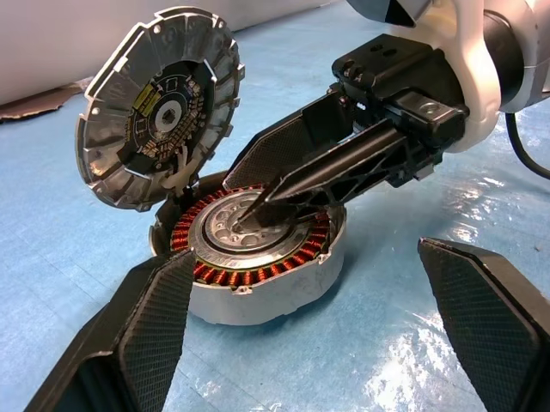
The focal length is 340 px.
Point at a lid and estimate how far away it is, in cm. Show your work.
Pixel: (155, 120)
Opposite edges: (97, 195), (223, 21)
Size in pixels = sqrt((223 - 97)**2 + (195 - 21)**2) = 215 px
Physical size ~ 8.7 cm
Distance from the camera = focal length * physical size / size in pixels = 340 * 8.7 / 215 = 13.8 cm
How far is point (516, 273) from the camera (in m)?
0.072
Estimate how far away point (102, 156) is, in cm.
12.7
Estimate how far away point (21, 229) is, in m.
0.226
